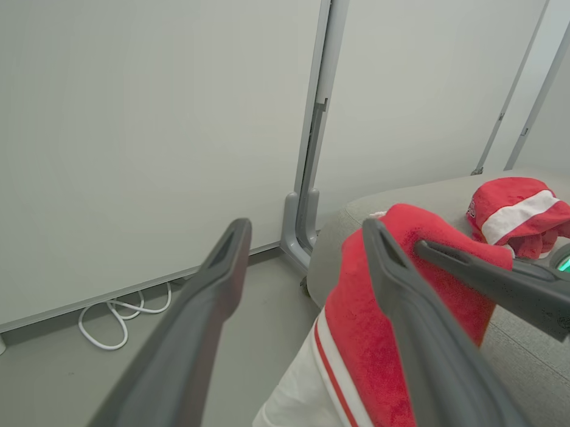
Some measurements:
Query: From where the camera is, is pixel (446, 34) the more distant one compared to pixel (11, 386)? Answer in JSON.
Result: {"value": true}
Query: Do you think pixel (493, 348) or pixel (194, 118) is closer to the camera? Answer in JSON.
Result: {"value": "pixel (493, 348)"}
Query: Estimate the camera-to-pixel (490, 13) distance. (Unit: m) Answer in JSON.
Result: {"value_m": 0.882}
